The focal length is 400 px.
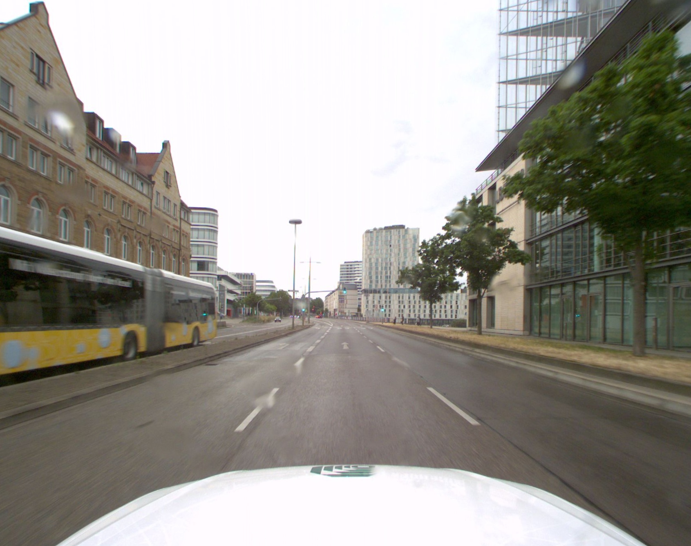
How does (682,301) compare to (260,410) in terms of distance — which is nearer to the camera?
(260,410)

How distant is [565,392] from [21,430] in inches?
362

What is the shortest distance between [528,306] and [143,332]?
2876 centimetres

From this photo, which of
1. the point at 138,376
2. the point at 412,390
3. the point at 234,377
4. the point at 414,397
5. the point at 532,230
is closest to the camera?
the point at 414,397

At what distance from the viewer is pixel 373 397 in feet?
24.5

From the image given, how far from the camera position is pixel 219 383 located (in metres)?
8.87

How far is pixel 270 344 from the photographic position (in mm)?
22540

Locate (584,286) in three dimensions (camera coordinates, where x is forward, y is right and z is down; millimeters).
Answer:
(27400, 16253, 997)

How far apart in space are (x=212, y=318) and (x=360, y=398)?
51.7 ft

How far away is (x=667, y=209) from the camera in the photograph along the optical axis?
484 inches

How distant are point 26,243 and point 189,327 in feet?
31.5

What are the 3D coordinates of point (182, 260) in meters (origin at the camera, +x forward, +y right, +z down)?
(52.44, -21.64, -1.53)

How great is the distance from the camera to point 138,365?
34.8ft

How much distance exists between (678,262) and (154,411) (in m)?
21.7

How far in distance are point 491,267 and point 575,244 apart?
209 inches

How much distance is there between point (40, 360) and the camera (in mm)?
8708

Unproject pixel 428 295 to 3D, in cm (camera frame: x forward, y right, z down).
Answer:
(4276, 880, 247)

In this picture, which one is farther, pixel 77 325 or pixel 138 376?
pixel 77 325

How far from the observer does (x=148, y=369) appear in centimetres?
979

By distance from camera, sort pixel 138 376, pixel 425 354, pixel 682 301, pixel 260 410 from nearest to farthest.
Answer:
pixel 260 410 < pixel 138 376 < pixel 425 354 < pixel 682 301

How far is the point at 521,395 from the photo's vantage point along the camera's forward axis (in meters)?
7.49

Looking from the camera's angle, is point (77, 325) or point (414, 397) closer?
point (414, 397)

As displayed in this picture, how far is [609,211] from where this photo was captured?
1339 centimetres
